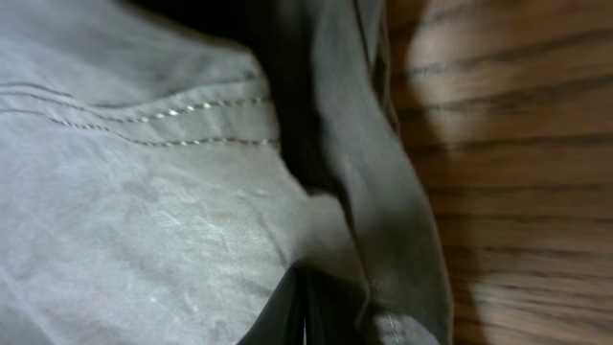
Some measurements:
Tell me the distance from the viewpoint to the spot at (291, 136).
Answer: 0.084 m
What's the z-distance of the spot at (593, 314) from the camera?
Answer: 0.073 m
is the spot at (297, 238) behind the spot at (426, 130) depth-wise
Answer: yes
